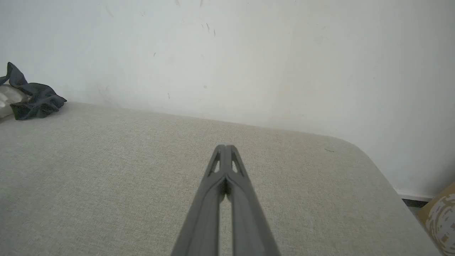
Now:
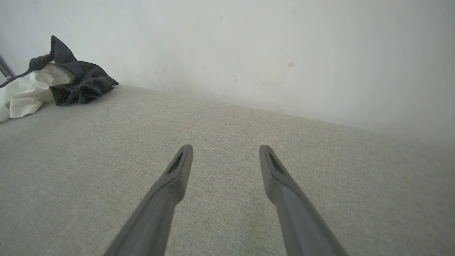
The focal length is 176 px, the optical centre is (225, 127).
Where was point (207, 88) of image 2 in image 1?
[146, 102]
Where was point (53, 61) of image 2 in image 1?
[7, 82]
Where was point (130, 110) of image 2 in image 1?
[87, 120]
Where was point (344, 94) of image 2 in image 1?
[238, 104]
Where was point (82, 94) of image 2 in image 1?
[41, 110]
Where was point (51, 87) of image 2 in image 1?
[11, 105]
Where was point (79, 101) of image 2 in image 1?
[38, 115]
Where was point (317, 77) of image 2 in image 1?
[221, 94]
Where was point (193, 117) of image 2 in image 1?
[138, 122]
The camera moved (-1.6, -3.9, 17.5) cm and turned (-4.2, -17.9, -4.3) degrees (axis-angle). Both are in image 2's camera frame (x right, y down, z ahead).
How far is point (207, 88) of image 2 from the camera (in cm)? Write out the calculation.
In image 1: (146, 102)
Lens distortion: small
Without the rotation = (146, 102) rotated by (4.2, 17.9, 4.3) degrees = (207, 88)
Parallax in x = 207 - 207 = 0 px, too small to triangulate
Depth: about 48.1 cm
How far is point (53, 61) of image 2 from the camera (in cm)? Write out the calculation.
In image 1: (7, 82)
Lens distortion: too large to triangulate
Depth: about 34.3 cm
